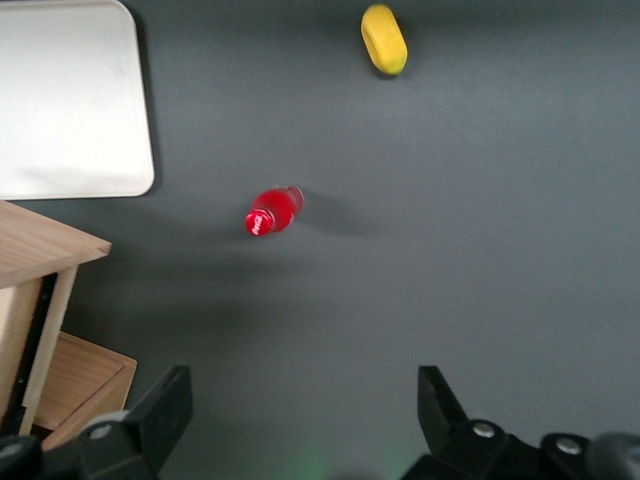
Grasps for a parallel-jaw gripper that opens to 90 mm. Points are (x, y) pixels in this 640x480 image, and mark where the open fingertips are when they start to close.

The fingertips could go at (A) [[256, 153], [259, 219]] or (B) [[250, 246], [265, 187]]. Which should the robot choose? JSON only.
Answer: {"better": "B", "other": "finger_hits_object"}

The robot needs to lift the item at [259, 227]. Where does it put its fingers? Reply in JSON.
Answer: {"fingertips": [[266, 187], [267, 251]]}

